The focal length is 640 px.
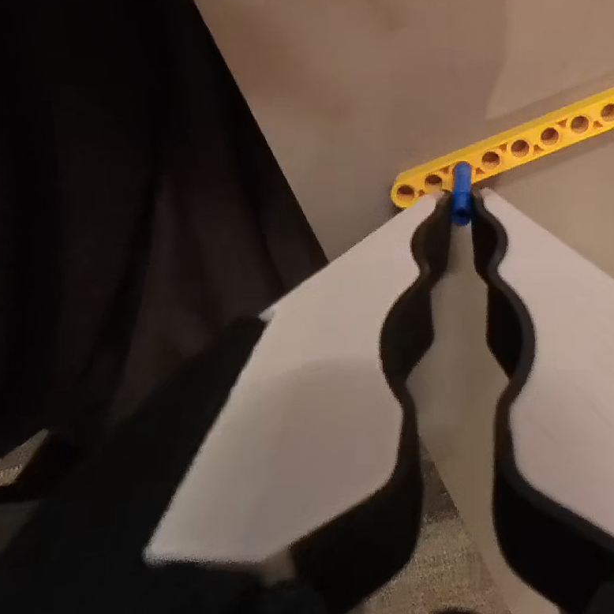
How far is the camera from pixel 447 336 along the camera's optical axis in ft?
0.636

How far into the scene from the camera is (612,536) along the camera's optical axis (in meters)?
0.062

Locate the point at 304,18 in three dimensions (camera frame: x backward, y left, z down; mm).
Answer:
(-154, -1, -70)

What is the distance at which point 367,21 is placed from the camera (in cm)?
15.1

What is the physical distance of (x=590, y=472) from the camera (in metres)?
0.068

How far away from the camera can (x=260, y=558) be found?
69mm

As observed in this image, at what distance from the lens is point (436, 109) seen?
158 millimetres

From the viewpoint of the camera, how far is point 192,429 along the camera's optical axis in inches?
3.35

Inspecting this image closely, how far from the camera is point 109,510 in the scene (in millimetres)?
78

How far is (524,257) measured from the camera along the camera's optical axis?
0.342 feet
